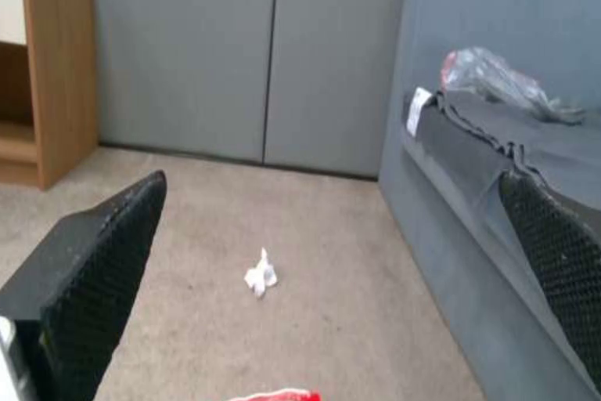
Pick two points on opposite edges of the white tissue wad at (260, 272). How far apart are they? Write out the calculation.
Actual span ≈ 6.3 cm
Endpoints: (247, 284), (271, 264)
Span in the image = √((271 − 247)² + (284 − 264)²) = 31 px
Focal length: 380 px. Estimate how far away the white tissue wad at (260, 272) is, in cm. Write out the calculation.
Depth = focal length × actual span ÷ span in the image = 380 × 6.3 ÷ 31 = 77.2 cm
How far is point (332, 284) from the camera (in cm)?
84.9
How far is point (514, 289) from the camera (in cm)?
58.4
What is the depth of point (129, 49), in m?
1.251
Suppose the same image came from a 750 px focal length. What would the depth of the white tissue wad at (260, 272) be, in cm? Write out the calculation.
Depth = focal length × actual span ÷ span in the image = 750 × 6.3 ÷ 31 = 152.4 cm
